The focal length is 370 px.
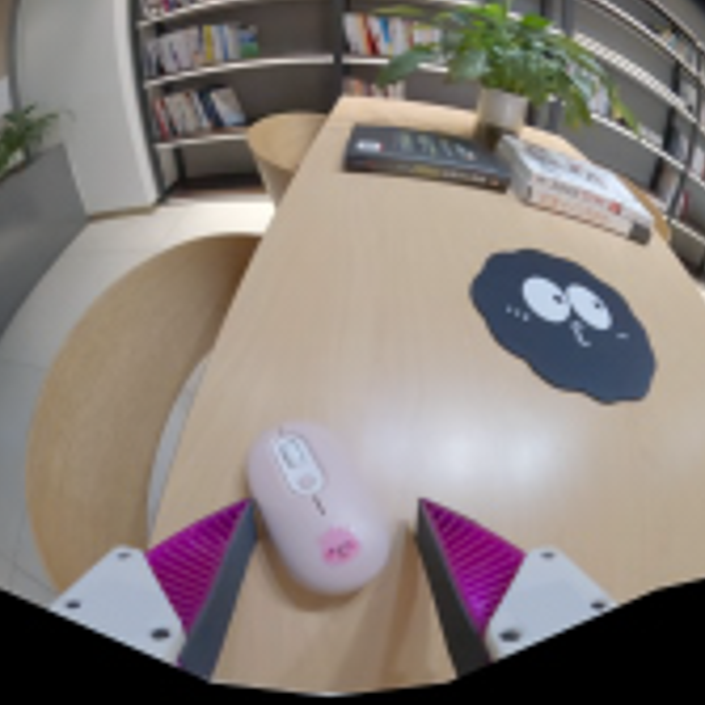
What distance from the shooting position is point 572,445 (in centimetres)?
23.4

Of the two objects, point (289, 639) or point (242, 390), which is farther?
point (242, 390)

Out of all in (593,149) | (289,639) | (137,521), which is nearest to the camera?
(289,639)

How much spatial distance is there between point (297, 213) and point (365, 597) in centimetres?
39.0

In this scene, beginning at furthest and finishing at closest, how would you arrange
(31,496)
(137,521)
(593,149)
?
1. (593,149)
2. (137,521)
3. (31,496)

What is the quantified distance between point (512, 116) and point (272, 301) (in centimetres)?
63.1

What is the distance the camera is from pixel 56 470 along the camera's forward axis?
0.24 meters

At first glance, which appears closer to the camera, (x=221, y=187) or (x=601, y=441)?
(x=601, y=441)

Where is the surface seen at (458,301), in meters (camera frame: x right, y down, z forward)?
(0.096, -0.046, 0.323)

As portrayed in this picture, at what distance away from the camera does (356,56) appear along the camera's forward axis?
1390mm

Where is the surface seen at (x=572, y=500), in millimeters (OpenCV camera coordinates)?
(154, 100, 207)

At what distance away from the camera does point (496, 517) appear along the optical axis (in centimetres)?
20.1

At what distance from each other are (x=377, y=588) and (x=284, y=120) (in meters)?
0.99

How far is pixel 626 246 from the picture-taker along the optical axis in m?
0.45

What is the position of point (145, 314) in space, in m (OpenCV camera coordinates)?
(-0.240, -0.046, 0.382)

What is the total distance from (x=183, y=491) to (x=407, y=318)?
0.706 ft

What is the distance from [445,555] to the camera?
11.0cm

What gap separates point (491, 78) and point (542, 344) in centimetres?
53.7

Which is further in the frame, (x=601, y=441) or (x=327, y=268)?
(x=327, y=268)

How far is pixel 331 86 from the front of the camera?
1.72 m

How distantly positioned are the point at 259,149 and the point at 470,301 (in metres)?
0.58

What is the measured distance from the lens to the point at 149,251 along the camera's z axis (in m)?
1.72

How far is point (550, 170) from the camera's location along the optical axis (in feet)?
1.51
